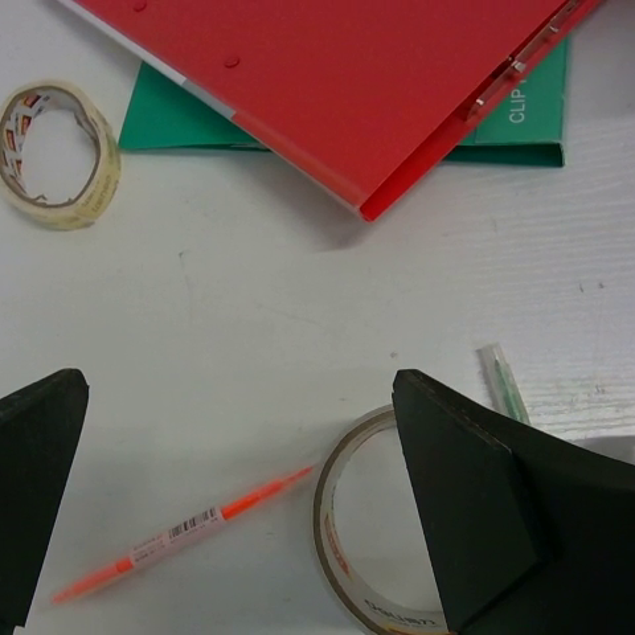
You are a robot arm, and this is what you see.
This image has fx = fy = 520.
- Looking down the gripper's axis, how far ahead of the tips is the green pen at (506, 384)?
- 3.8 cm ahead.
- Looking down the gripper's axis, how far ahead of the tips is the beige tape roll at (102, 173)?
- 16.8 cm ahead.
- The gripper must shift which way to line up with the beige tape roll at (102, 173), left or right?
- I'm going with left.
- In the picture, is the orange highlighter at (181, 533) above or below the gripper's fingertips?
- The orange highlighter at (181, 533) appears below the gripper's fingertips in the picture.
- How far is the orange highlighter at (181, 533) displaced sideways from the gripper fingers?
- From here, 2.9 cm to the left.
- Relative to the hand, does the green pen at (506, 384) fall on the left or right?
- The answer is right.
